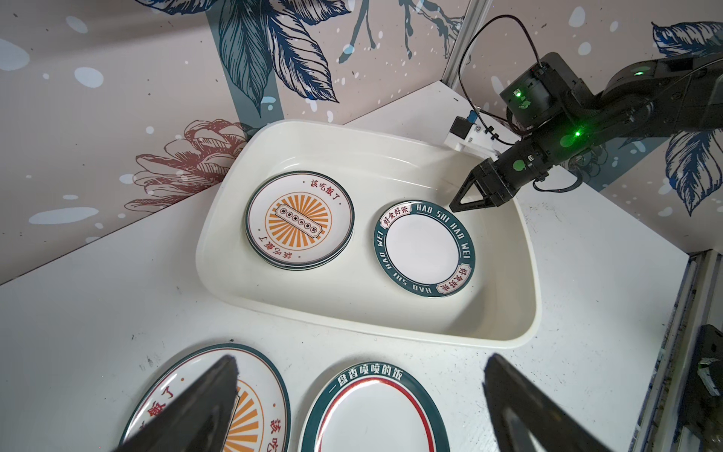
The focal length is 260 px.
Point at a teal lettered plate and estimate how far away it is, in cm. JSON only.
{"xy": [423, 242], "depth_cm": 46.7}
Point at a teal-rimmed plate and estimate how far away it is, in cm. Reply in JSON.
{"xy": [375, 411], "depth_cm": 32.4}
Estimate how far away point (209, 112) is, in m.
0.418
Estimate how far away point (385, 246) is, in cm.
45.1
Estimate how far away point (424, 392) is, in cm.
33.3
